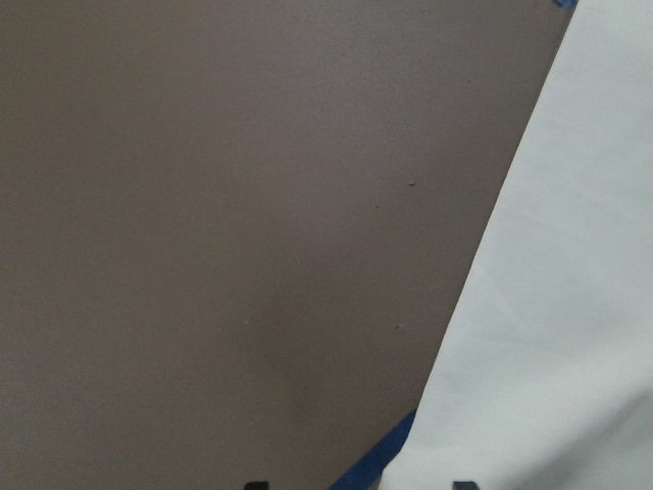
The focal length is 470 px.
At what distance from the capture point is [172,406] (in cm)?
19.8

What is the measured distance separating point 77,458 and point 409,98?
0.738 feet

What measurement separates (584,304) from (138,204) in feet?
0.687

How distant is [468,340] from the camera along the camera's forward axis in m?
0.201

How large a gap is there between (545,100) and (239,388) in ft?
0.671

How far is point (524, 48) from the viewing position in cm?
25.5

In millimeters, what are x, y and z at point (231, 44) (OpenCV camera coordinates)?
(-53, -113, 264)

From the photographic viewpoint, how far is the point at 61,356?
207 mm

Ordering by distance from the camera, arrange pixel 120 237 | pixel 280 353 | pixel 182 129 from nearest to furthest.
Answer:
1. pixel 280 353
2. pixel 120 237
3. pixel 182 129

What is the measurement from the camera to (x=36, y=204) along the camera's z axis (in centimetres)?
23.4

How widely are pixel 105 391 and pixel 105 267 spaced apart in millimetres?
56

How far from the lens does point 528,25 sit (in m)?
0.261

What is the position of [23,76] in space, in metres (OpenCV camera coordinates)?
(-0.168, -0.096, 0.262)

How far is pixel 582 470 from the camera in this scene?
0.179 metres

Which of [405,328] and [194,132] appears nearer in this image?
[405,328]

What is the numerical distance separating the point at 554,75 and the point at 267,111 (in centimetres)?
15.1

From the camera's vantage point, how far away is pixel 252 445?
0.628ft

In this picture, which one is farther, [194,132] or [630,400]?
[194,132]

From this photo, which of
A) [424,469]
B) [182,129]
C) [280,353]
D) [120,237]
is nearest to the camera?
[424,469]

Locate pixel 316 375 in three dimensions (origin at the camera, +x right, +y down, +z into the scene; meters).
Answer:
(-0.004, 0.054, 0.200)

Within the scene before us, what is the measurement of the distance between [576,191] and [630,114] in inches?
2.14

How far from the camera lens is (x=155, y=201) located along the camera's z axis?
0.760 feet

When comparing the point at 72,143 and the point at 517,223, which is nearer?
the point at 517,223
